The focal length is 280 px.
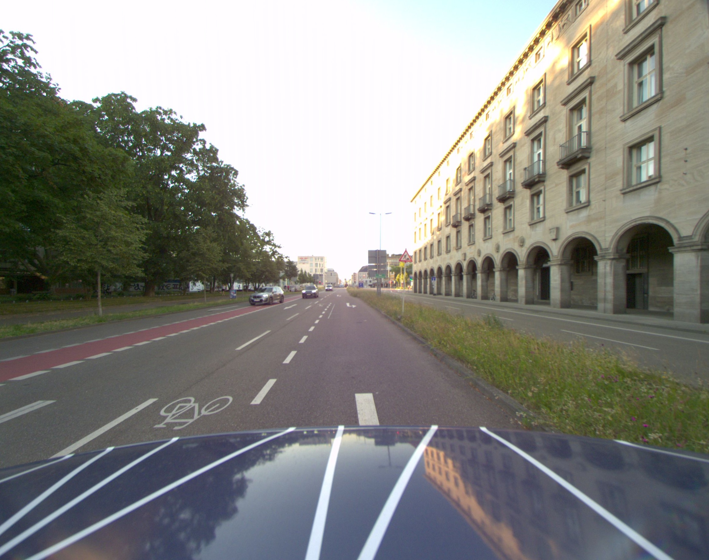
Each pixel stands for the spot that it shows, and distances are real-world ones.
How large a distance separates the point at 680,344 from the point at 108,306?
1167 inches

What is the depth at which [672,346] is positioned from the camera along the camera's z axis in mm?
8454

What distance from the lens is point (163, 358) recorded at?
252 inches

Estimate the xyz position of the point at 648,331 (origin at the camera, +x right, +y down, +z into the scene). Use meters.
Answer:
(11.77, 2.09, 11.68)

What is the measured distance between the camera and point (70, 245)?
14385 millimetres

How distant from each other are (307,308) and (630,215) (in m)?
19.1

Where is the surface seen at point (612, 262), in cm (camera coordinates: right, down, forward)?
(1406, -91, 1589)

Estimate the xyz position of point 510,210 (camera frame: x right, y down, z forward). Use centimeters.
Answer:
(1408, -626, 2610)

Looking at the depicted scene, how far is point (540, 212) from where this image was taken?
22.4 m

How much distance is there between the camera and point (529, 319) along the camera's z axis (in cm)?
1473

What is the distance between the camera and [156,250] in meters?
23.3

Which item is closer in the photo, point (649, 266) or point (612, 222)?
point (612, 222)

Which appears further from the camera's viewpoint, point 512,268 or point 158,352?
point 512,268

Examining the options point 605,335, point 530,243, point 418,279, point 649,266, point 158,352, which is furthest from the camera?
point 418,279

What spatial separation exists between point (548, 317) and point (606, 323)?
8.59 ft

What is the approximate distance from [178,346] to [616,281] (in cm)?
2101

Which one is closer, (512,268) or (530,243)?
(530,243)

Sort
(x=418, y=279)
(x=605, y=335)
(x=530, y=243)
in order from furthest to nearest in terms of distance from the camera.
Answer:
(x=418, y=279), (x=530, y=243), (x=605, y=335)

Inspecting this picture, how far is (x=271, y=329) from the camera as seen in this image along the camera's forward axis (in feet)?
34.9

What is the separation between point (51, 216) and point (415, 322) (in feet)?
55.2

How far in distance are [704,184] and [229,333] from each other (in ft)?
64.9

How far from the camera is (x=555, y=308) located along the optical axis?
1992cm

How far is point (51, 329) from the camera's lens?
34.6ft
